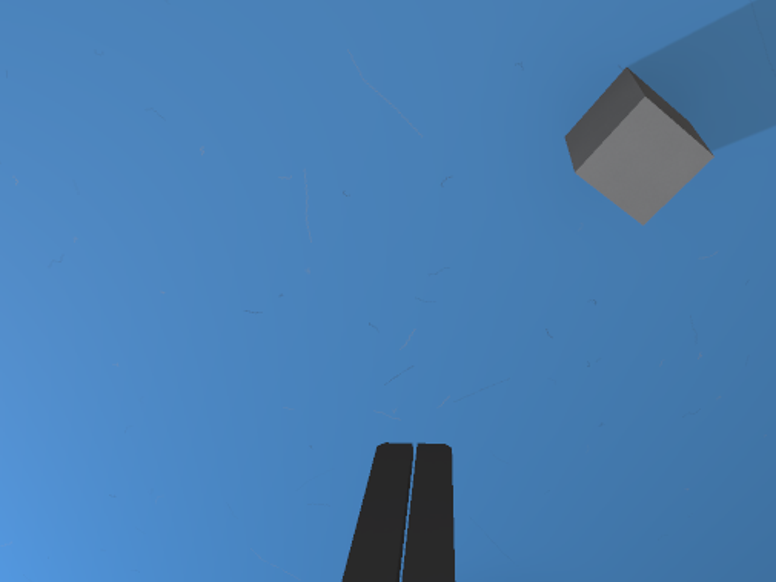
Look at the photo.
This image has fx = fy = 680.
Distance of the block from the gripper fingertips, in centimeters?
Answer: about 12.8cm
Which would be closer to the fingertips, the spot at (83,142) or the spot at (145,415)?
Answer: the spot at (83,142)
